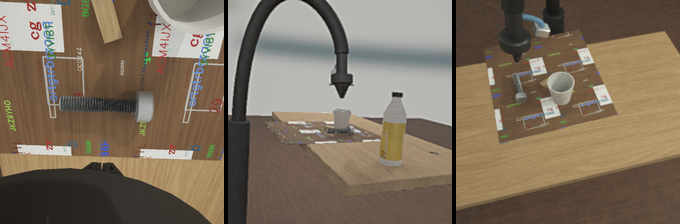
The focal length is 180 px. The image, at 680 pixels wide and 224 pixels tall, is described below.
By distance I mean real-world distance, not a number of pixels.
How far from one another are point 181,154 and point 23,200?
28.1 centimetres

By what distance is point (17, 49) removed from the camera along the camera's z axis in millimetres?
219

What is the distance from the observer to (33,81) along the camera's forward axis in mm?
235

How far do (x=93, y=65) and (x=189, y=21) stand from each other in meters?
0.113

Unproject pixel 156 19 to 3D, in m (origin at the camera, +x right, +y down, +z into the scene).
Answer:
(0.049, -0.102, 0.203)

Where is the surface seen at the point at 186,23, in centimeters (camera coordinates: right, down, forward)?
(6.5, -7.7, 15.9)

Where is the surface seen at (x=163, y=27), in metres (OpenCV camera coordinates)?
(0.058, -0.095, 0.206)

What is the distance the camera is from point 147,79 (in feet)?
0.759

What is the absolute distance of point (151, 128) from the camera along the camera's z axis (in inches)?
10.28

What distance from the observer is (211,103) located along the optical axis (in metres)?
0.244

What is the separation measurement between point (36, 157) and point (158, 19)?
25.5 centimetres

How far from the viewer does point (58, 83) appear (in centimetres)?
23.6

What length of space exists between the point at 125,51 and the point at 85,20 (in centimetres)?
5.5

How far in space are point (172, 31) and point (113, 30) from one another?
2.72 inches

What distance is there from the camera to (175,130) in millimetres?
262

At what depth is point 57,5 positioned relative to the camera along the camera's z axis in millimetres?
199

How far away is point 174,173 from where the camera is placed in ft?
0.974
